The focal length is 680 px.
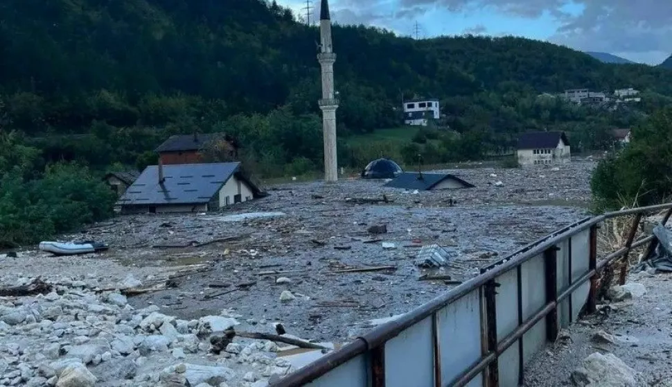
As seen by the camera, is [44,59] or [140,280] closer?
[140,280]

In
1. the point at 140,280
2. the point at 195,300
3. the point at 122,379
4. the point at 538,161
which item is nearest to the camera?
the point at 122,379

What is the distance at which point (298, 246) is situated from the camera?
17.1 m

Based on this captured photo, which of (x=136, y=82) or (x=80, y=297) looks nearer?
(x=80, y=297)

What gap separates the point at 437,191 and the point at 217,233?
1583 centimetres

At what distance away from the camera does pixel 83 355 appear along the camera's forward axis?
24.5 feet

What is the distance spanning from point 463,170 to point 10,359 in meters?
45.2

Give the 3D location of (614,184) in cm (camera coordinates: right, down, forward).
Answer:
(735, -25, 1800)

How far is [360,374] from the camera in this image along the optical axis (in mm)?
2840

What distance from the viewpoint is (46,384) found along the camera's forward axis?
21.9ft

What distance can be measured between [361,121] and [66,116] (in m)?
32.4

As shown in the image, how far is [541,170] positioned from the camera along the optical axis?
46.0 meters

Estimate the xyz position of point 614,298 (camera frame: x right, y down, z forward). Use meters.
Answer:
(2.98, 1.12, 7.29)

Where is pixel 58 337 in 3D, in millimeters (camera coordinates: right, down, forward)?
(-3474, 1800, 8531)

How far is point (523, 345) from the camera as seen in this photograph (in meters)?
5.10

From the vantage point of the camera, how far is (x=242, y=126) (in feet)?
211

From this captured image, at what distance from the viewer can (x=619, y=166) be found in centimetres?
1778

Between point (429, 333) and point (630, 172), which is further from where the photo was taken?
point (630, 172)

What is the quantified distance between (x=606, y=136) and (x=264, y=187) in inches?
1553

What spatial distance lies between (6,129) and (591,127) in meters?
55.0

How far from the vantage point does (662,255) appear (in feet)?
29.7

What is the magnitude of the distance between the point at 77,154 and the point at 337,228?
34.8 meters

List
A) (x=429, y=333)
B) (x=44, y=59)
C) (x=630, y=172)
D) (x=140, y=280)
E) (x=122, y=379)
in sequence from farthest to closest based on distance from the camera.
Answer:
(x=44, y=59) → (x=630, y=172) → (x=140, y=280) → (x=122, y=379) → (x=429, y=333)
